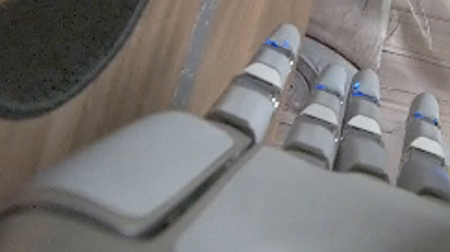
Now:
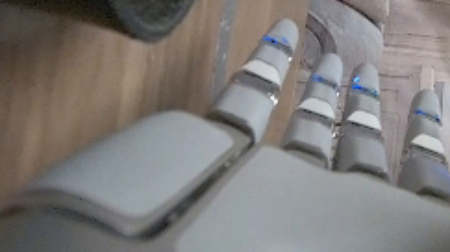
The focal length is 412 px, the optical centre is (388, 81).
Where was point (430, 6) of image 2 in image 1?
[420, 65]
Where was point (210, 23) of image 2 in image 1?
[168, 70]
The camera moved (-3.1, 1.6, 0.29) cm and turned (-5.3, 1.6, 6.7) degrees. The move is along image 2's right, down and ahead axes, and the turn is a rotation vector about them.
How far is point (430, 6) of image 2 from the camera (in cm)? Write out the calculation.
Match in image 1: (420, 65)
Lens distortion: small, but non-square pixels can throw off triangulation
Depth ≈ 51.5 cm
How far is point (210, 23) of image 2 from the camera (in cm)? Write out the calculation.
Match in image 1: (168, 70)
Lens distortion: small
Corrected for the turn = (168, 70) rotated by (5.3, -1.6, -6.7) degrees = (150, 58)
Shift in x = 150 − 210 = -60 px
Pixels from centre = 150 − 388 = -238 px
Depth = (focal length × move right − pixels from centre × move ahead) / shift = (412 × (-3.1) − (-238) × 0.29) / (-60) = (-1277.2 − (-69.02)) / (-60) = -1208.18 / (-60) = 20.1 cm
